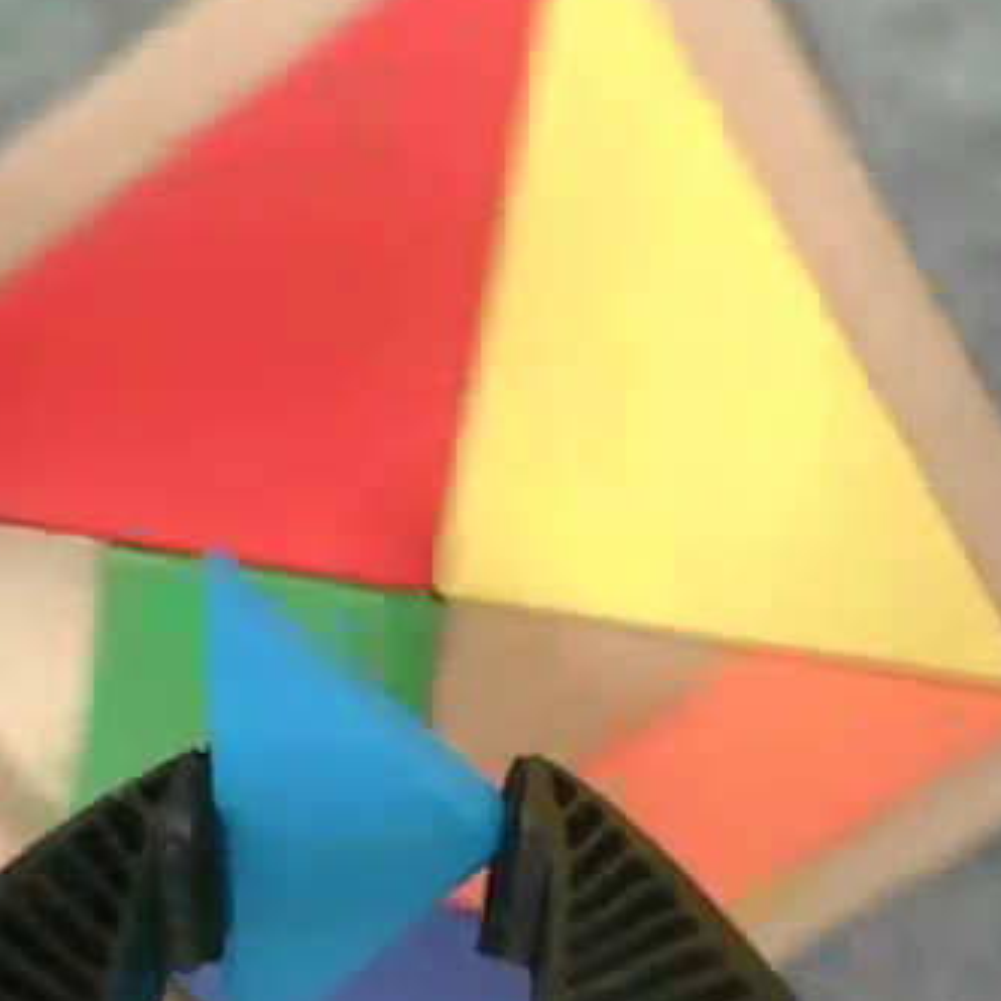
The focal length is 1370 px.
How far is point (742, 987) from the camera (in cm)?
9.4
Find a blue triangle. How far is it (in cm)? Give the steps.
Location: (352, 811)
Edge pixels: (219, 810), (497, 797)
Size in pixels = √((497 − 219)² + (810 − 797)²) = 278 px
Actual size ≈ 2.3 cm
Distance from the camera = focal length × actual size / size in pixels = 1370 × 2.3 / 278 = 11.3 cm
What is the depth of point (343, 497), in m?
0.14
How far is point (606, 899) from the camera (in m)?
0.10
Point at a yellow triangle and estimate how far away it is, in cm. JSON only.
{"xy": [681, 455], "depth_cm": 14.0}
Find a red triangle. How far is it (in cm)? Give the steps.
Location: (231, 370)
Edge pixels: (145, 178), (431, 561)
Size in pixels = √((431 − 145)² + (561 − 178)²) = 478 px
Actual size ≈ 4.7 cm
Distance from the camera = focal length × actual size / size in pixels = 1370 × 4.7 / 478 = 13.5 cm
